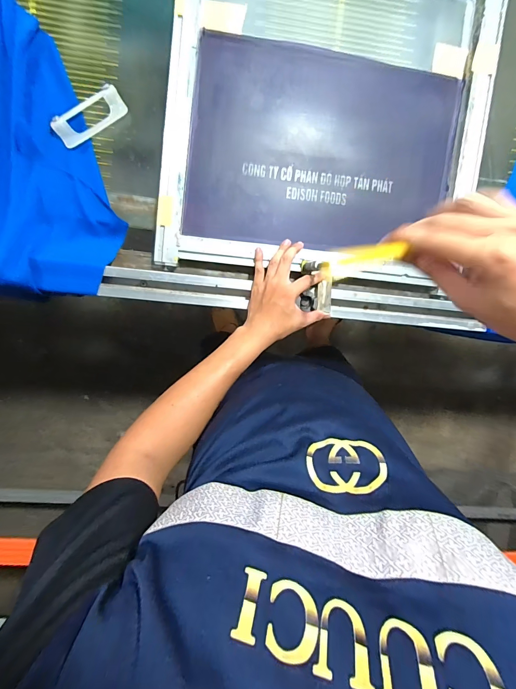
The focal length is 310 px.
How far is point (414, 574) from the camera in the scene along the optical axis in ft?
0.74

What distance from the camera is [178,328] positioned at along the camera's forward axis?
144.7 centimetres

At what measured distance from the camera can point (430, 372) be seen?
1.32 meters

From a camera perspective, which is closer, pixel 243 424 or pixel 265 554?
pixel 265 554

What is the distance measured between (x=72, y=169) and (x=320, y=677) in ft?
2.08

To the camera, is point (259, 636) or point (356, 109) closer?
point (259, 636)

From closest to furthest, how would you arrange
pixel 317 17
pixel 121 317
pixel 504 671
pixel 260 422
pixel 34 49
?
pixel 504 671
pixel 260 422
pixel 34 49
pixel 317 17
pixel 121 317

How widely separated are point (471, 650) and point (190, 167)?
1.951ft

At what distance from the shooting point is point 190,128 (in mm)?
472

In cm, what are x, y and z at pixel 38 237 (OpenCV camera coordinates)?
(-35.8, -18.0, 47.8)

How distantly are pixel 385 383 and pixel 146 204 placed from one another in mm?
1197

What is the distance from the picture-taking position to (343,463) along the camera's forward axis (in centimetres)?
30.2

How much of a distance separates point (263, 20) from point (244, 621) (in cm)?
74.7

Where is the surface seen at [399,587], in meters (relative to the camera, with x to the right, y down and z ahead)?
(0.087, 0.145, 0.222)

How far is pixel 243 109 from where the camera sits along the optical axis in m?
0.48

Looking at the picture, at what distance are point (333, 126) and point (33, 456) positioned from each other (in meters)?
1.73

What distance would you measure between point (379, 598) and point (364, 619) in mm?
16

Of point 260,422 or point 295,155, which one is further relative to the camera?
point 295,155

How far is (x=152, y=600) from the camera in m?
0.20

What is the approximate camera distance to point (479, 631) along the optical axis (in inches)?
7.87

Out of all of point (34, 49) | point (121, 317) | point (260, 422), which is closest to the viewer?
point (260, 422)

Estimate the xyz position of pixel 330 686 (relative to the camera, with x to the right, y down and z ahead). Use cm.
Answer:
(3.5, 16.4, 18.3)

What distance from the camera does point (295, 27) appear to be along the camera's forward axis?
1.530 ft
